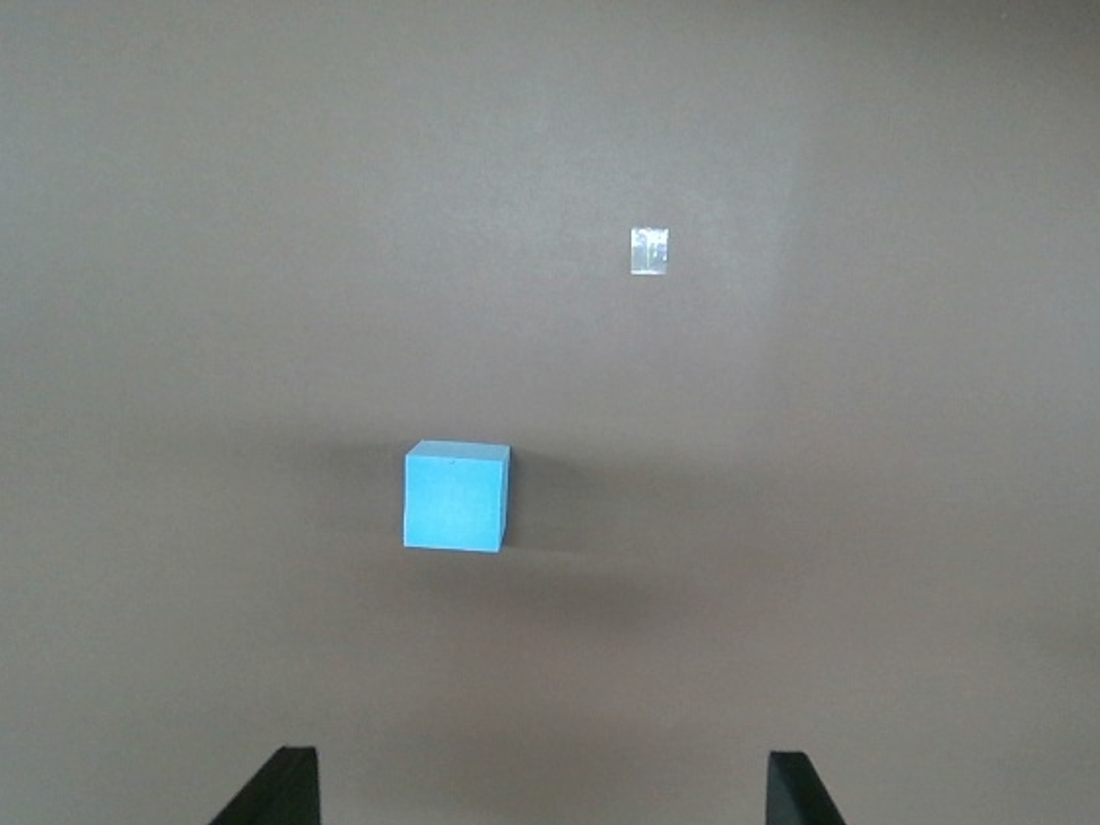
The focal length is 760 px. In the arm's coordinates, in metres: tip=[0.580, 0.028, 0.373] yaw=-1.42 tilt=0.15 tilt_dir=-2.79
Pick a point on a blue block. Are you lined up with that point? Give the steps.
Blue block: pixel (455, 481)
Where the gripper would land: (562, 439)
Gap right in the image ≈ -0.067 m
Gap up in the image ≈ -0.014 m
Image right, in the arm's axes = (cos(yaw), sin(yaw)) = (cos(-1.42), sin(-1.42)) = (0.150, -0.989)
Image up, in the arm's axes = (-sin(yaw), cos(yaw)) = (0.989, 0.150)
Move = gap right × image right + gap up × image up = -0.067 × (0.150, -0.989) + (-0.014) × (0.989, 0.150) = (-0.024, 0.064) m
Goal = tip + move = (0.580, 0.028) + (-0.024, 0.064) = (0.556, 0.092) m
Distance to move = √((-0.024)² + 0.064²) = 0.068 m
Lined up (within 0.02 m)? 0.068 ≥ 0.02, so no
